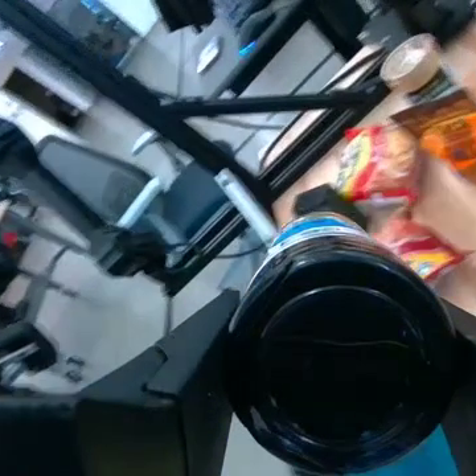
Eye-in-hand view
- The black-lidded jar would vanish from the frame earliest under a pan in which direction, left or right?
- left
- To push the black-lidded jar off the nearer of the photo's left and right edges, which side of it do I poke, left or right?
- left
